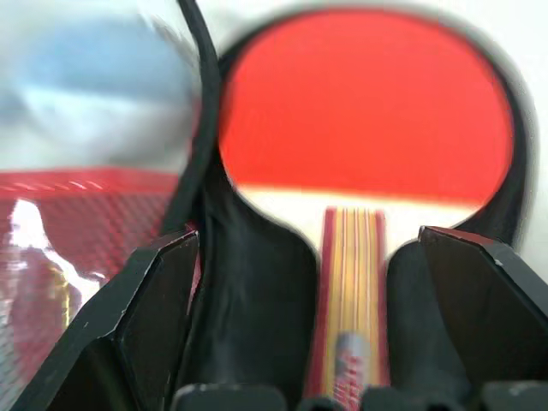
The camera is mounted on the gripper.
Query: I need to know which of point (x=30, y=274) and point (x=437, y=248) is farther from the camera.
Result: Point (x=30, y=274).
Query: please estimate depth for point (x=325, y=265)
Report lengths in centimeters.
Result: 15.1 centimeters.
Query: point (x=486, y=315) or point (x=332, y=292) nearer to camera
Result: Point (x=486, y=315).
Query: Checking: how far is point (x=235, y=200) from point (x=437, y=248) (centimeters)?
Result: 10.3 centimeters.
Query: Could you estimate how far point (x=235, y=200) is from the camera (centimeters)?
Result: 17.2 centimeters.
